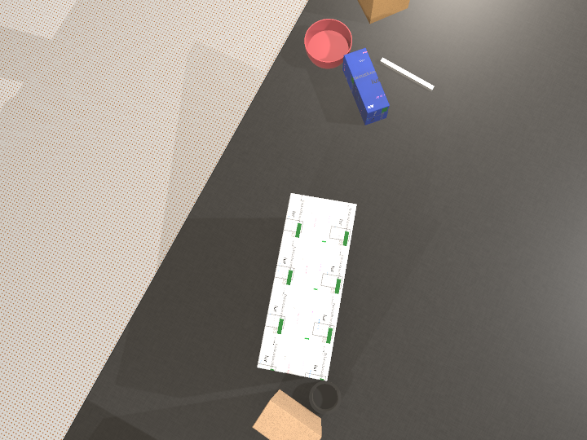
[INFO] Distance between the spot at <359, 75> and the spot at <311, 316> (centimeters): 45.4
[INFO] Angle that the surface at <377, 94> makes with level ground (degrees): 0
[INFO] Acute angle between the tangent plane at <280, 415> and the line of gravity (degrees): 89
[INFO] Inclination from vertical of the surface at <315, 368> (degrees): 90
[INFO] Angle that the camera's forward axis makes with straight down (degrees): 13
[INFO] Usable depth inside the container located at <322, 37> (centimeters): 3.1
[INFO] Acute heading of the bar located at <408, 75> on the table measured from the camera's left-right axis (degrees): 33
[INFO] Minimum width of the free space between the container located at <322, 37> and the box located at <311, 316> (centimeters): 28.9
